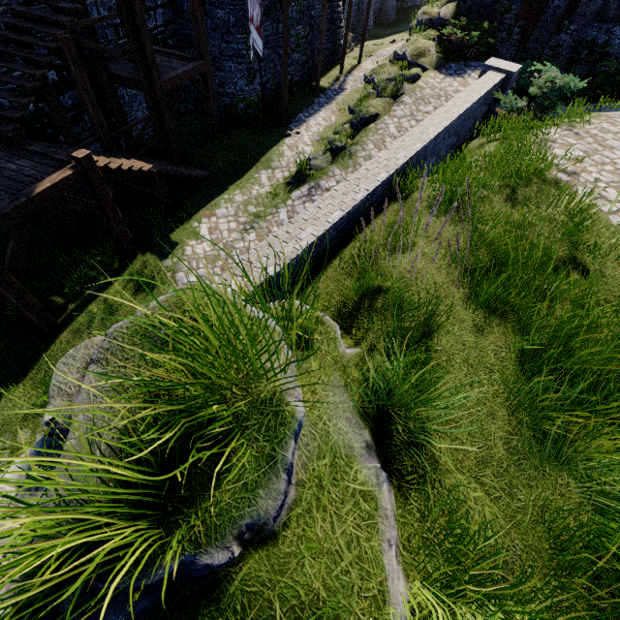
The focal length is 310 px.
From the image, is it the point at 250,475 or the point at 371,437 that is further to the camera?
the point at 371,437

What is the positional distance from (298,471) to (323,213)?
359 centimetres

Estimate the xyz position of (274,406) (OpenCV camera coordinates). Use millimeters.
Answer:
(-207, 565, 1818)

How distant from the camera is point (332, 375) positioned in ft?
8.86

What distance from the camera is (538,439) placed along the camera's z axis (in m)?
2.71

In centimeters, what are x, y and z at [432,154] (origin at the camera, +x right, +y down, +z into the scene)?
(283, -359, 716)

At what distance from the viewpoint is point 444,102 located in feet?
45.3

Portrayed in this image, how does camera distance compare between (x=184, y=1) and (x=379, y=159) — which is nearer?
(x=379, y=159)

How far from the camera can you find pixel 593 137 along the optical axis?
706 centimetres

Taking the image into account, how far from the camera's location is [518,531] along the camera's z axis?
2.31m

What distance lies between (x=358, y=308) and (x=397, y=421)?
5.03ft

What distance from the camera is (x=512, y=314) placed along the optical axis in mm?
3652

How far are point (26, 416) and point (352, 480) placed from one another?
8.21 metres

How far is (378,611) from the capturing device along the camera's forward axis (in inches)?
65.1

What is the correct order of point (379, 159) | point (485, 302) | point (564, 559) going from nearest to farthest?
point (564, 559), point (485, 302), point (379, 159)

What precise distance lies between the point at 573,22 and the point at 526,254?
17137mm

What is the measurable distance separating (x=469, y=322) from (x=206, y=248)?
28.4 feet

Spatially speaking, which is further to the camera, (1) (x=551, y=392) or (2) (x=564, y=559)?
(1) (x=551, y=392)

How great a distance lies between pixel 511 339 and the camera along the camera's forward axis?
3383mm

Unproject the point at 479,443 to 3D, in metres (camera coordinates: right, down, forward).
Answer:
(1.47, 1.15, 2.69)

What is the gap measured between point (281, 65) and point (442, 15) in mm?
9315

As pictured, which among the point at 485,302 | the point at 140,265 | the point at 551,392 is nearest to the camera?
the point at 551,392

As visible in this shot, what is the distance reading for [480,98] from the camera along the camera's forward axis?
8.23m
